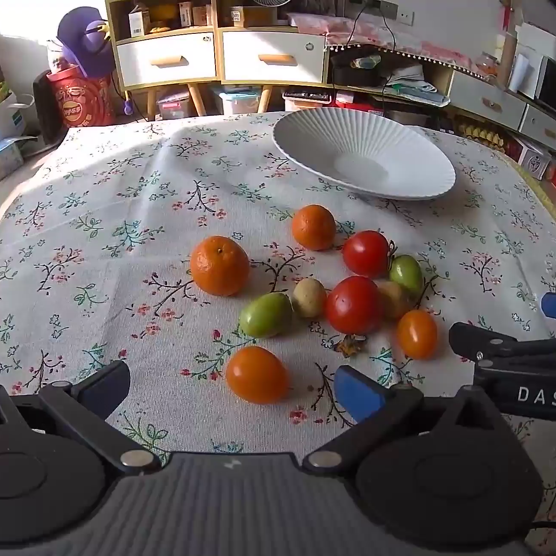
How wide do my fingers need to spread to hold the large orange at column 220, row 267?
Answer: About 4.0 centimetres across.
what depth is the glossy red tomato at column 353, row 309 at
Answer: It's about 18.5 centimetres away.
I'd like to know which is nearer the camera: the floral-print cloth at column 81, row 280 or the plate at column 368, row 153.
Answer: The floral-print cloth sits closer.
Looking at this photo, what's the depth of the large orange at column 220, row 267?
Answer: 20.6 centimetres or so.
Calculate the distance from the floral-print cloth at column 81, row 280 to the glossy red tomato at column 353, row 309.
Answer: It's about 20.7 centimetres.
